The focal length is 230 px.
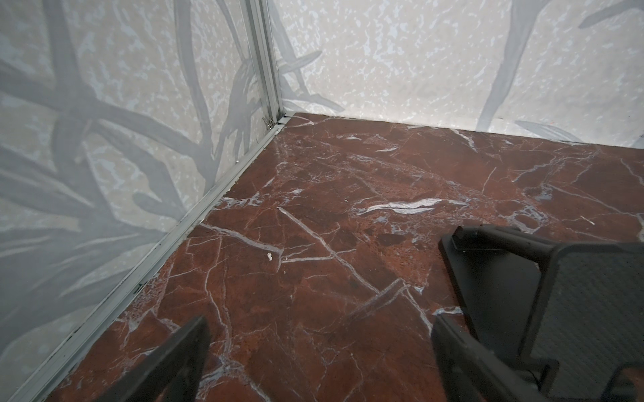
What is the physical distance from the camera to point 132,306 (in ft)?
0.64

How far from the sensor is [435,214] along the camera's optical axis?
0.806 ft

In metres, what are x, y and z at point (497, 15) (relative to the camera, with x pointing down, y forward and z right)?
(-0.230, 0.300, 0.235)

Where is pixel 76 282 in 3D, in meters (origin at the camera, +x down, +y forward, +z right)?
(0.077, 0.227, -0.247)

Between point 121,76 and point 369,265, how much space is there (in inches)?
12.16

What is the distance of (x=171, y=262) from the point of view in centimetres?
22.3

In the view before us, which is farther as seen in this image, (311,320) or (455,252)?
(455,252)

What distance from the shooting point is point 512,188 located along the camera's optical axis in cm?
26.6

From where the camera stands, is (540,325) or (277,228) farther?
(277,228)

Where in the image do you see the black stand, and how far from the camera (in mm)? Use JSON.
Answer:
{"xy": [557, 278], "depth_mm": 106}

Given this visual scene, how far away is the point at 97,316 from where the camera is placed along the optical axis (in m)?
0.24

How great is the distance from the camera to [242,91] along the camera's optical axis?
40.4 centimetres

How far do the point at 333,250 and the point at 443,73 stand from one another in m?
0.33

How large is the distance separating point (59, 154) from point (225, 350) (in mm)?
219

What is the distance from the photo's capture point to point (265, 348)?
16.8 centimetres

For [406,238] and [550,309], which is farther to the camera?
[406,238]

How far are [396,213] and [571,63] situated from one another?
0.32 m

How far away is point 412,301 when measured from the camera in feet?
0.61
